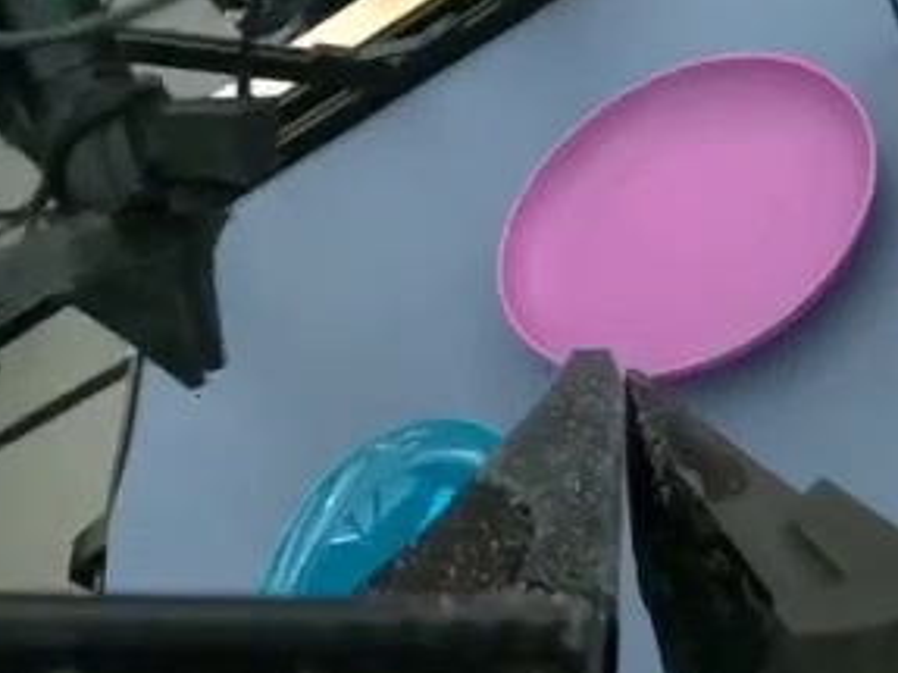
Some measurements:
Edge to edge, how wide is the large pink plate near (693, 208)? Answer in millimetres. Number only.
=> 194
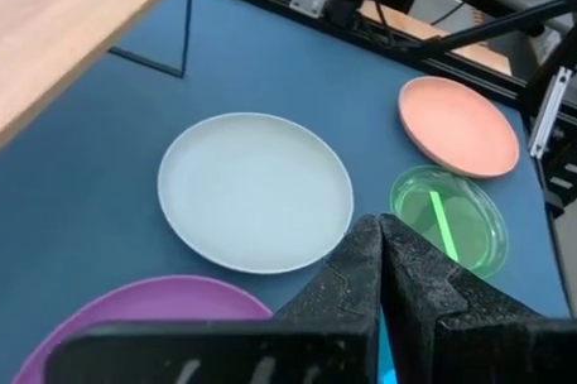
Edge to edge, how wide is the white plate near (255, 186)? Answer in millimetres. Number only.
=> 190
